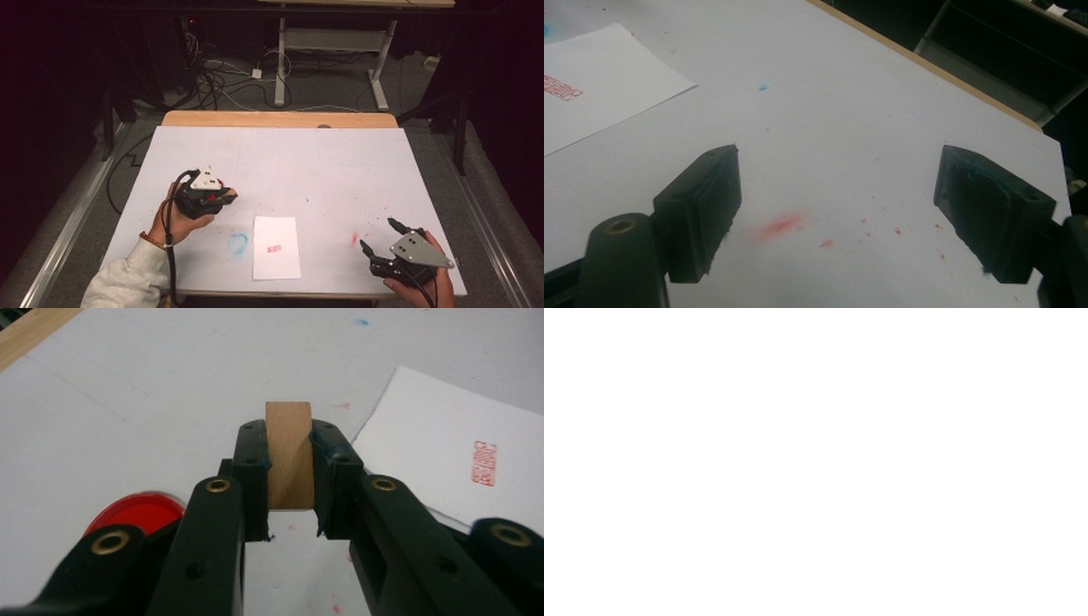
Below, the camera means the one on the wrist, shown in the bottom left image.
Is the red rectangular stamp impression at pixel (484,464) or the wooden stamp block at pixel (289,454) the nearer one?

wooden stamp block

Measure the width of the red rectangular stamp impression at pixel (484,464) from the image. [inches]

0.5

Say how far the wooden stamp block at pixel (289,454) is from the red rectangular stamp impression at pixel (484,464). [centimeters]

16.0

